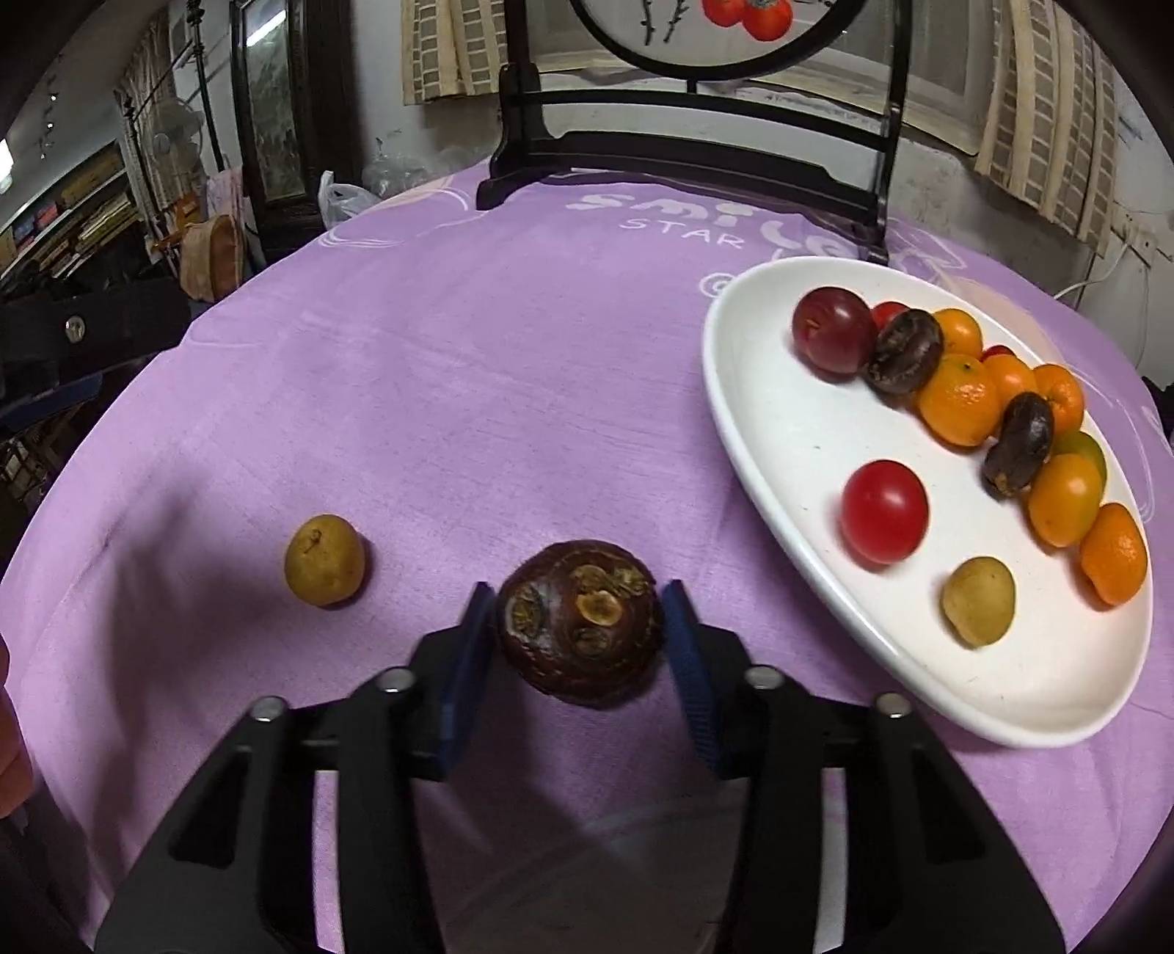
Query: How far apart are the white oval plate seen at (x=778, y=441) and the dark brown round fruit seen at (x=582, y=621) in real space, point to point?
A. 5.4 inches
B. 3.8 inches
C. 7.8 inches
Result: B
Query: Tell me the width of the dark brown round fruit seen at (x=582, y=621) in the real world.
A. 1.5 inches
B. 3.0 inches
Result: A
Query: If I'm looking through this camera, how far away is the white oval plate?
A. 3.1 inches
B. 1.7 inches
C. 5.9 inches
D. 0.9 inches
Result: C
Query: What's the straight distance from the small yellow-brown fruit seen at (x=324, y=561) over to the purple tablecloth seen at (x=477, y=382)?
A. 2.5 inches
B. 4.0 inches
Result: B
